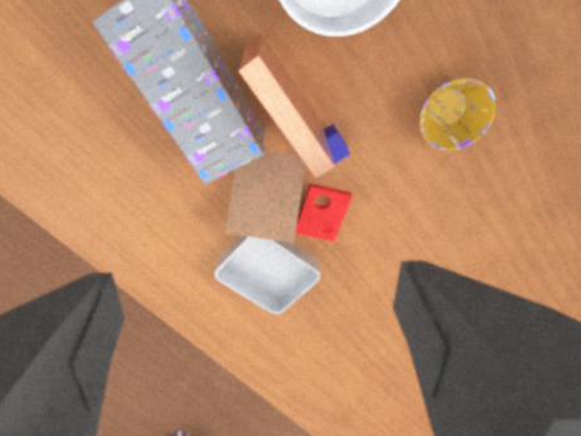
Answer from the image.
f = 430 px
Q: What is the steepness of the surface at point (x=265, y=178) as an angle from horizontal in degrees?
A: About 27 deg
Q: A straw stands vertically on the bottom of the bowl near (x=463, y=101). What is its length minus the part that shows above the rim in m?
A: About 0.030 meters
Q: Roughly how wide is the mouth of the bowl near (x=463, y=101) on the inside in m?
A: About 0.078 meters
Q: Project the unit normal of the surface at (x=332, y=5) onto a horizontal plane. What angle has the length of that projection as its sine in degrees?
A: About 0 deg
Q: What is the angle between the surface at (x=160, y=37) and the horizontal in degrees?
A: About 0 deg
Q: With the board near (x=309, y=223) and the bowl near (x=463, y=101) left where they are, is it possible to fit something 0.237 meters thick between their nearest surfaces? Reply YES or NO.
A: NO
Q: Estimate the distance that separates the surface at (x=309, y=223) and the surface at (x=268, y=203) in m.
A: About 0.071 meters
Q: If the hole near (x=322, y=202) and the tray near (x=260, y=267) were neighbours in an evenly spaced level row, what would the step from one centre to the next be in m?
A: About 0.132 meters
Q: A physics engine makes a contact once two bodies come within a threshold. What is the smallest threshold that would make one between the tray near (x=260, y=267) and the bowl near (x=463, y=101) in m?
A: About 0.222 meters
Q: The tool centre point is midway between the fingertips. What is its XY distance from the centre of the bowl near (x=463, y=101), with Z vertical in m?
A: About 0.226 meters
